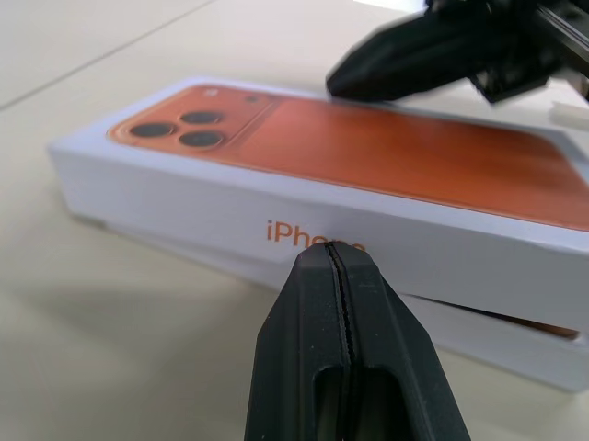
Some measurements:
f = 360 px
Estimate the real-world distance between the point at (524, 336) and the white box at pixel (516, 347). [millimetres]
5 mm

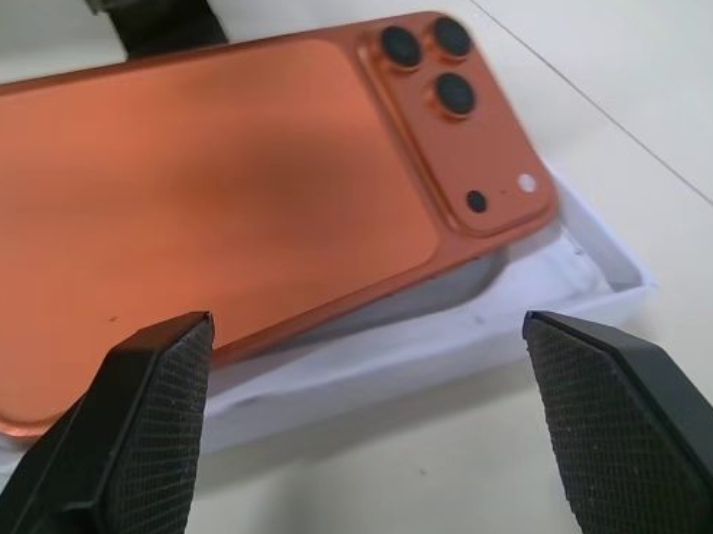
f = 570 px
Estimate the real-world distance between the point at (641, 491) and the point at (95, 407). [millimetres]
66 mm

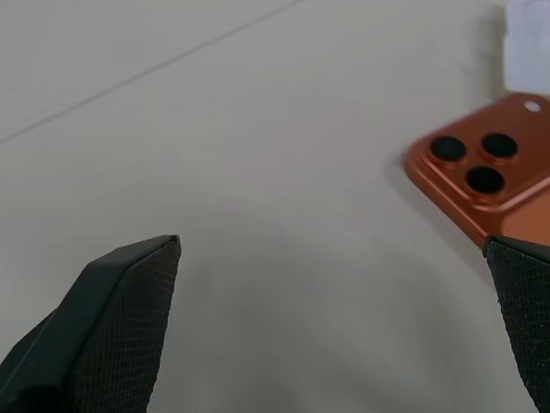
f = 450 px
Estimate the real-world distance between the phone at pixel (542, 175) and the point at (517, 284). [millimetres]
98 mm

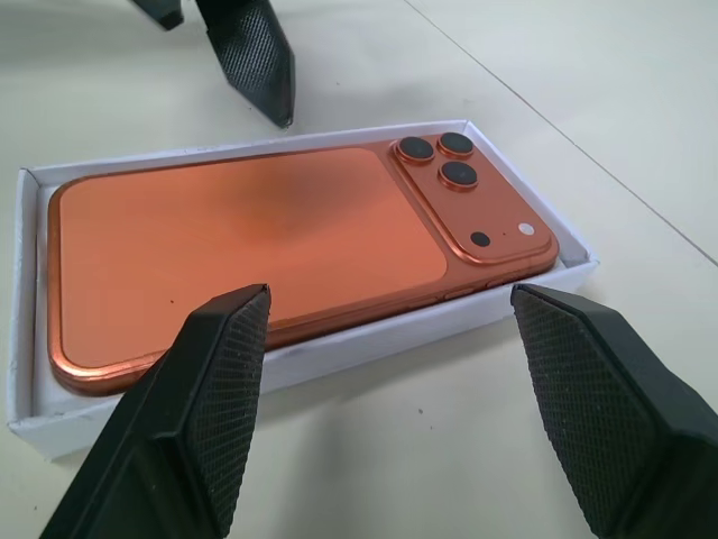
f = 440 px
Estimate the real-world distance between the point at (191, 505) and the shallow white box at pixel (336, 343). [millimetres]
73 mm

